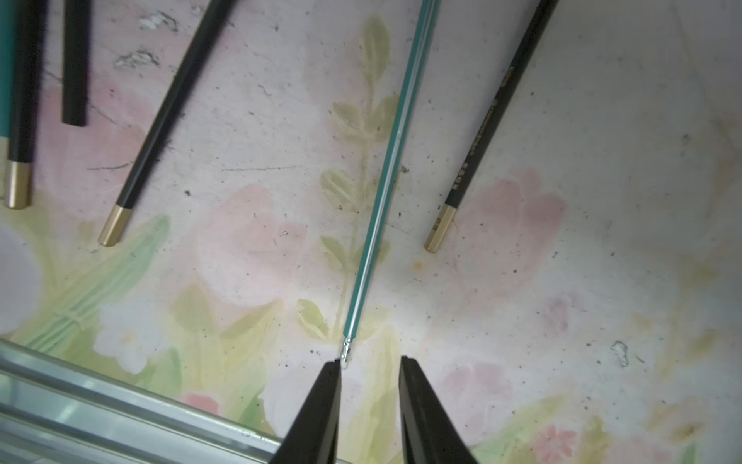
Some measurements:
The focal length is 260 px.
Along the tool axis, the black gold-ended pencil at [481, 132] sits beyond the tool tip by 7.0 centimeters.
Looking down the gripper's axis, the fingertips are behind the teal pencil at [385, 181] by 6.7 centimeters.
Aiming the tool tip at the black gold-ended pencil at [481, 132] without moving forward requires 5.4 centimeters right and 7.0 centimeters up.
In the end effector frame, the vertical misalignment between the approach axis and the teal pencil at [385, 181] is 4.8 centimeters up.
The left-right offset of the teal pencil at [385, 181] with respect to the end effector is 0.8 centimeters right.
